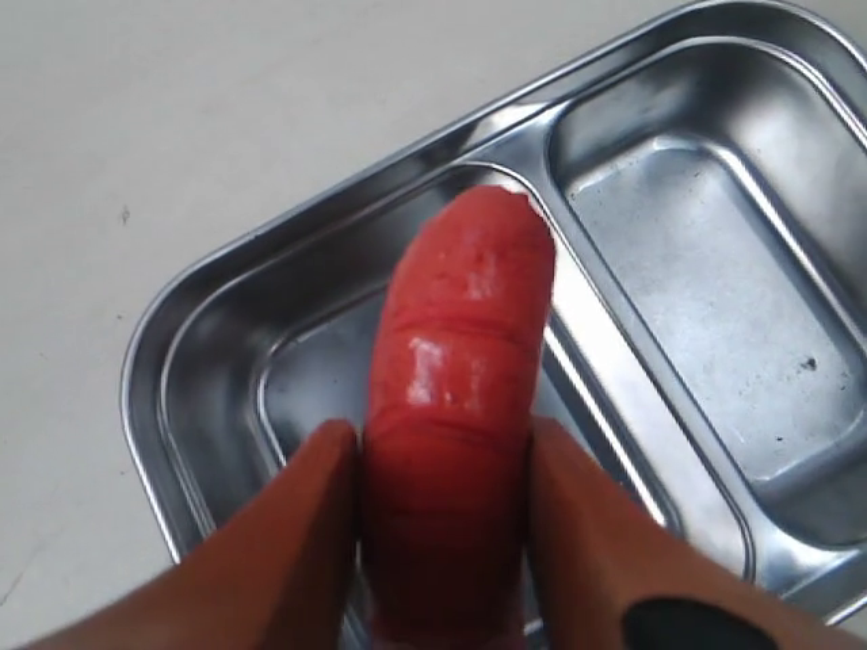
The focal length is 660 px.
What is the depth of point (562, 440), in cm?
10.6
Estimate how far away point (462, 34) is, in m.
0.26
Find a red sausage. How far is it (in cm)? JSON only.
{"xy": [458, 341], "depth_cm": 10.6}
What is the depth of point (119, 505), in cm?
22.4
